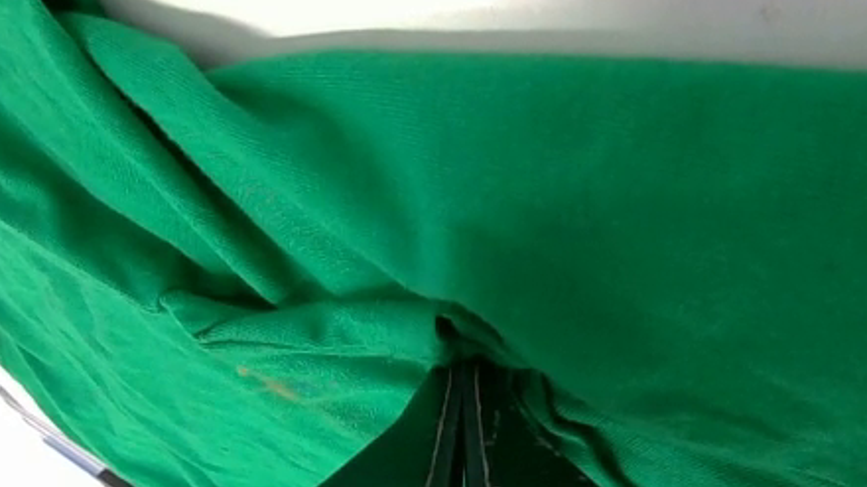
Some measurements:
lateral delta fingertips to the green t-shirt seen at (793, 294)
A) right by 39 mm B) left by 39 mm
A
